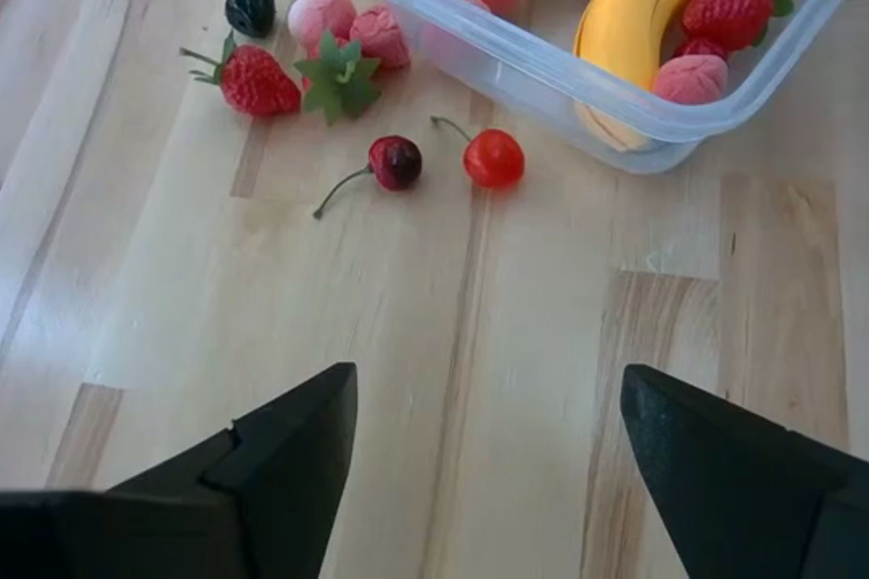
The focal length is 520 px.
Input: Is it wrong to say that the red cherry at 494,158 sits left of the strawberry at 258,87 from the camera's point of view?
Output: yes
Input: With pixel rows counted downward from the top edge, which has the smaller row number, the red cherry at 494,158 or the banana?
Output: the banana
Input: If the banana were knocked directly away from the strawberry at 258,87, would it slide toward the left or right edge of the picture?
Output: right
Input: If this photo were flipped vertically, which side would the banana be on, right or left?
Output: right
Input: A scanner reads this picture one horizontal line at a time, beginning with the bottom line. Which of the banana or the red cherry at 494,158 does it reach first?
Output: the red cherry
